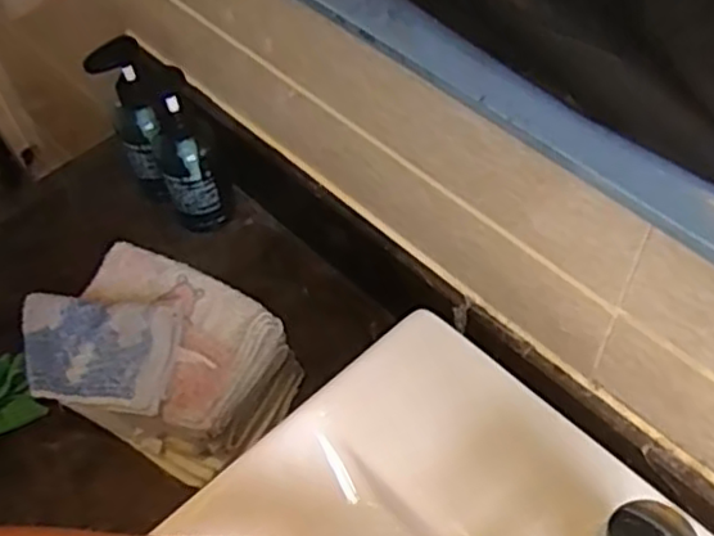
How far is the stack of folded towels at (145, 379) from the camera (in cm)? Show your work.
Edges: (29, 294), (265, 434)
Physical span ≈ 23.3 cm
Span in pixels = sqrt((265 - 29)^2 + (434 - 294)^2) = 274 px
Focal length ≈ 770 px
Depth = focal length * physical span / span in pixels = 770 * 23.3 / 274 = 65.5 cm
